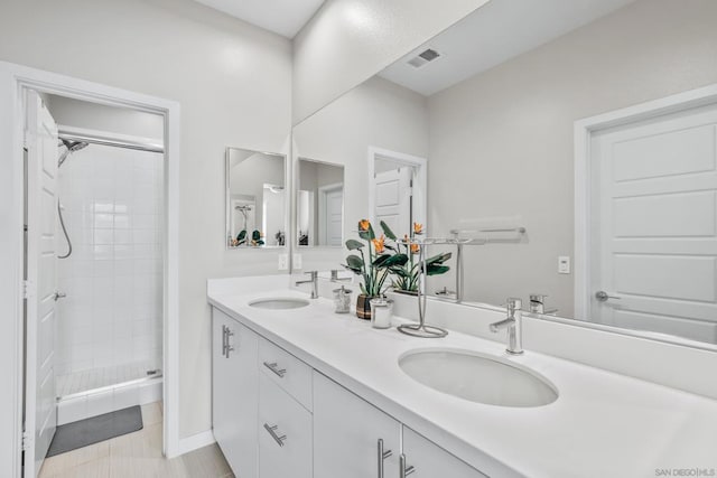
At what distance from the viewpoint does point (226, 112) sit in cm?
204

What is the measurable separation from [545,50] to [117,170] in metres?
3.23

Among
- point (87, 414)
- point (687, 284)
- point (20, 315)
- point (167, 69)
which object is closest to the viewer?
point (687, 284)

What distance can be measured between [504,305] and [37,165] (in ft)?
7.22

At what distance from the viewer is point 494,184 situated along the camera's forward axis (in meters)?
1.12

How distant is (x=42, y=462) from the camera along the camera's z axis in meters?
1.73

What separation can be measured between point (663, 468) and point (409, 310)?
95 centimetres

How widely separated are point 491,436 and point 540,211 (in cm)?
70

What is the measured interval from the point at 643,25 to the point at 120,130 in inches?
124

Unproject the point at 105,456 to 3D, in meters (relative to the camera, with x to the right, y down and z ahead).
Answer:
(-1.39, 1.20, 1.84)

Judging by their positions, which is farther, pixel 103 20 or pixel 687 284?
pixel 103 20

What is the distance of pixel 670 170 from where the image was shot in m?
0.76

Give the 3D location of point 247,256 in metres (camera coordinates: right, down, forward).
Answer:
(-0.71, 0.11, 2.14)

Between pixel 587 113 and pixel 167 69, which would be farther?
pixel 167 69

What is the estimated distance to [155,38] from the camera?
5.94 ft

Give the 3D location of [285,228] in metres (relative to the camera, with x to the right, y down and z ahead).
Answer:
(-0.50, -0.07, 2.30)

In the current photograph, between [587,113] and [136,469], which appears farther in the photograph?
[136,469]

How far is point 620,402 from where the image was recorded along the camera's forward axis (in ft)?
2.26

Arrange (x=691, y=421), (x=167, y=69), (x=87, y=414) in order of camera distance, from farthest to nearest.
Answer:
1. (x=87, y=414)
2. (x=167, y=69)
3. (x=691, y=421)

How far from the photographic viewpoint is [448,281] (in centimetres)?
127

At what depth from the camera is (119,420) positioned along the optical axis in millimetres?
2199

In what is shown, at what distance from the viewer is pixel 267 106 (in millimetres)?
2213

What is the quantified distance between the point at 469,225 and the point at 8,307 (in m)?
1.97
